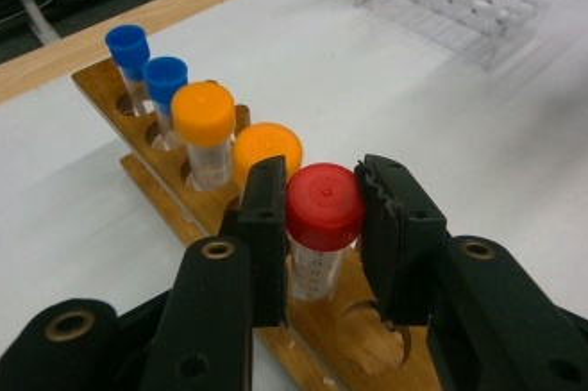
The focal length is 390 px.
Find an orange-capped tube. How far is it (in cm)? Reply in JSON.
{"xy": [202, 100], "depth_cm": 12.7}
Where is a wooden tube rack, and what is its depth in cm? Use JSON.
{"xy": [338, 350], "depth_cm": 11.7}
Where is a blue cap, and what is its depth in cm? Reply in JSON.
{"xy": [165, 70], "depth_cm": 14.8}
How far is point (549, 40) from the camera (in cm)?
35.4
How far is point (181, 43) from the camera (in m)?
0.369
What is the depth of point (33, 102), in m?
0.324
